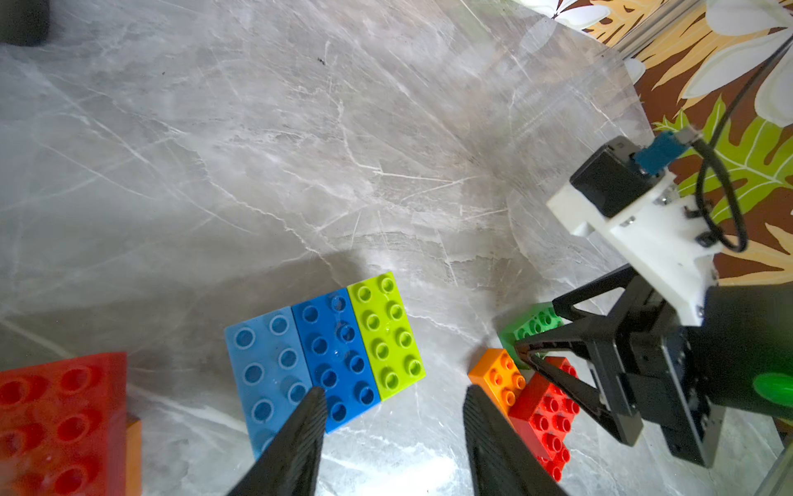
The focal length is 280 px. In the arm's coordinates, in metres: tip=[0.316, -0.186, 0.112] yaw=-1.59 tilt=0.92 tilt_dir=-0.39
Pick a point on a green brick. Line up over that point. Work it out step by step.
Green brick: at (381, 315)
Spot straight below the gripper: (345, 386)
Error right in the image ~ 0.020 m
Error up in the image ~ 0.035 m
Image right, in the arm's axes = (cos(yaw), sin(yaw)) = (cos(-1.59), sin(-1.59)) = (-0.019, -1.000)
Image up, in the arm's axes = (-sin(yaw), cos(yaw)) = (1.000, -0.019)
Move = error right * image right + error up * image up = 0.020 * (-0.019, -1.000) + 0.035 * (1.000, -0.019) = (0.035, -0.021) m
Goal = tip + move = (0.316, -0.186) + (0.035, -0.021) = (0.351, -0.207) m
Distance to move = sqrt(0.035**2 + (-0.021)**2) = 0.041 m
Lined up before the move (within 0.02 m)? 0.041 >= 0.02, so no
